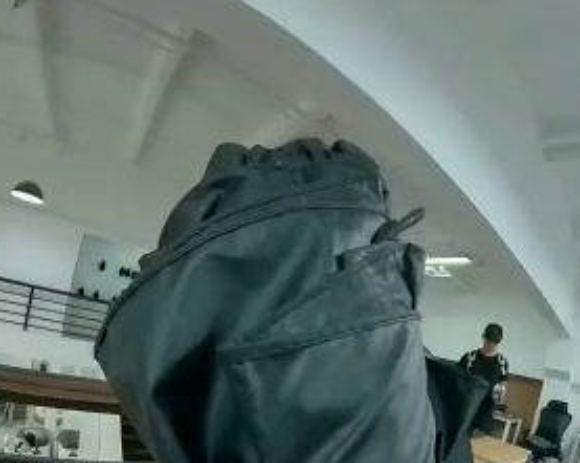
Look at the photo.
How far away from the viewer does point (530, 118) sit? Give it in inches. Roughly 100.1 inches.
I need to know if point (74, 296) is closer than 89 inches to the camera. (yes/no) no
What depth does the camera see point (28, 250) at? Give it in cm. 499.9 centimeters.
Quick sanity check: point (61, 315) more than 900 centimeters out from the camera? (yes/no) no
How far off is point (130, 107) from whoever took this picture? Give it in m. 4.243 meters or so.
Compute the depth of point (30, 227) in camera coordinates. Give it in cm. It's 508.5 centimeters away.
